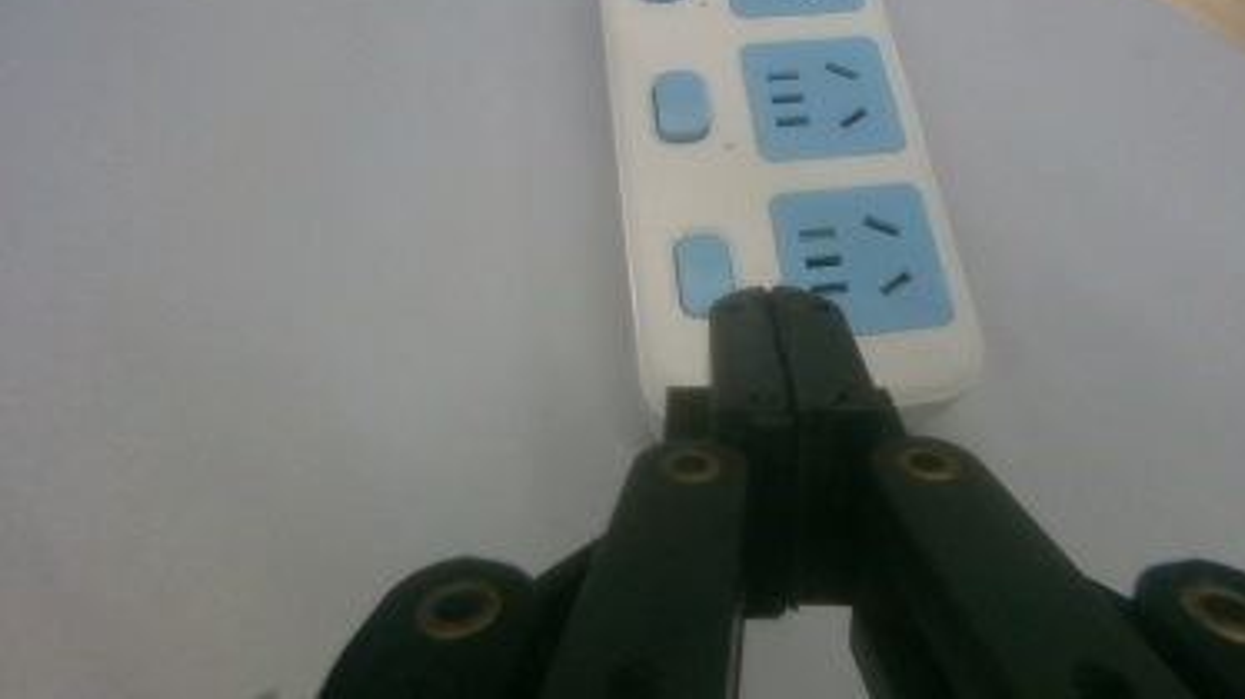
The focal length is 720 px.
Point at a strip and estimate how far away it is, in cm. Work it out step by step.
Location: (717, 178)
Opposite edges: (616, 166), (924, 135)
Size in the image = √((924 - 616)² + (166 - 135)²) = 310 px
Actual size ≈ 7.2 cm
Depth = focal length · actual size / size in the image = 720 · 7.2 / 310 = 16.7 cm
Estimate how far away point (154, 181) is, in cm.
18.5
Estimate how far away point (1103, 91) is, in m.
0.216
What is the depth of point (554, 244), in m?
0.184
